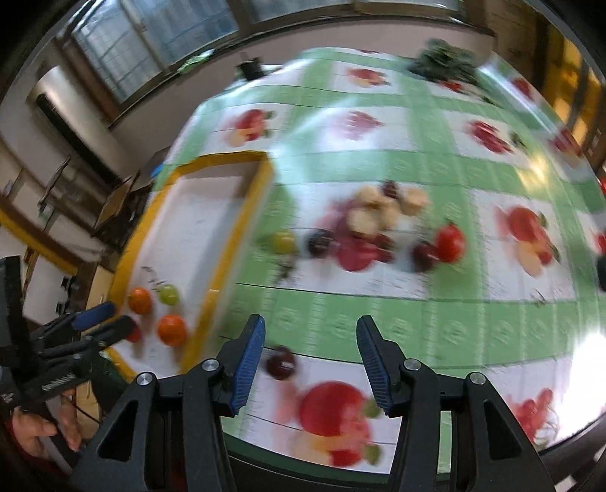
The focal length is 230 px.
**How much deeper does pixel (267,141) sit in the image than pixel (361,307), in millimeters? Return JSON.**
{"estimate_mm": 141}

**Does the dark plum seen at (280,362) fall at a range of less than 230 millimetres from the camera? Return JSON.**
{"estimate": true}

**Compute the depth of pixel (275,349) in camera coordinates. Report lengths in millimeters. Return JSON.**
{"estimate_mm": 179}

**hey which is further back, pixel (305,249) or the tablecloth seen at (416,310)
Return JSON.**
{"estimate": "pixel (305,249)"}

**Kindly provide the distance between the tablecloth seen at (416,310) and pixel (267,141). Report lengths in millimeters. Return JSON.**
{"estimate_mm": 322}

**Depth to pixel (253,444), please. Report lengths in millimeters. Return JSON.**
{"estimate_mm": 158}

